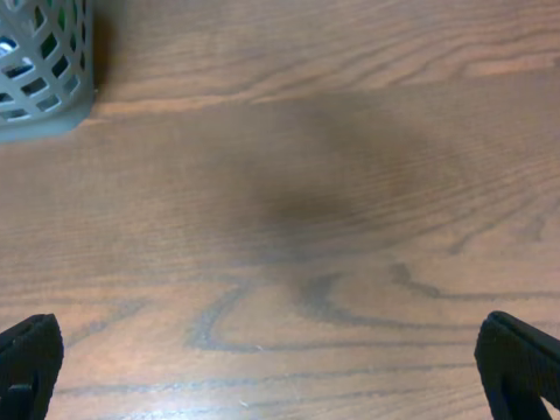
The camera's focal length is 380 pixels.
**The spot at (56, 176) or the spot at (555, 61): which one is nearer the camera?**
the spot at (56, 176)

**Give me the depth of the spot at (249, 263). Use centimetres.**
32.1 cm

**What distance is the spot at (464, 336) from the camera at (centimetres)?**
30.1 cm

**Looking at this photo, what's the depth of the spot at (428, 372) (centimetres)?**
29.1 cm

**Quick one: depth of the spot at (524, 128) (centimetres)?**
37.3 cm

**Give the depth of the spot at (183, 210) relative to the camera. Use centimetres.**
33.7 cm

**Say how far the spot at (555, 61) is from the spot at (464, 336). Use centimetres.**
31.5 cm

